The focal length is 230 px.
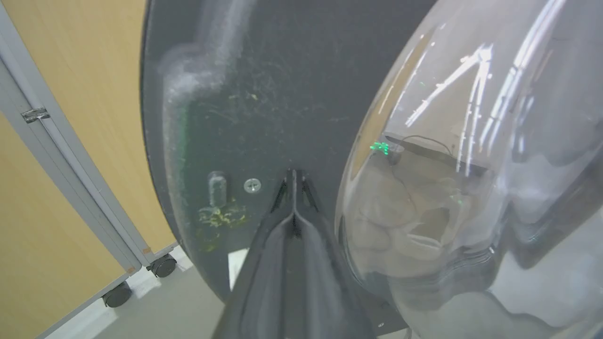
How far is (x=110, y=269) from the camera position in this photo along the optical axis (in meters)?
0.51

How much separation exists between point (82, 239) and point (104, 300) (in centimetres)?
18.6

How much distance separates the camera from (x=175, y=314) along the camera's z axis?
51.2 centimetres

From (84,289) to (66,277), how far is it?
50 millimetres

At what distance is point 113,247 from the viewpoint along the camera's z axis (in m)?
0.49

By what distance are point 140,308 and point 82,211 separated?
0.26 m

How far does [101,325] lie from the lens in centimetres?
49.8

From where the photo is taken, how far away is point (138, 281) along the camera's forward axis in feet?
1.90

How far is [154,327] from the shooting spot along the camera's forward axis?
487 mm

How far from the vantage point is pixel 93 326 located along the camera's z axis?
1.630ft

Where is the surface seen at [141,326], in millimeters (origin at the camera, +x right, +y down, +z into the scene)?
(-350, 359, 491)

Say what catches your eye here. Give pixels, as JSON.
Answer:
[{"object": "bulging glass bowl", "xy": [471, 141]}, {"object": "screw", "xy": [252, 185]}]

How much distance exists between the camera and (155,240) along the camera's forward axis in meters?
0.54

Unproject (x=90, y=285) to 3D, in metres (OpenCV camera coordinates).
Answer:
(-0.471, 0.272, 0.496)
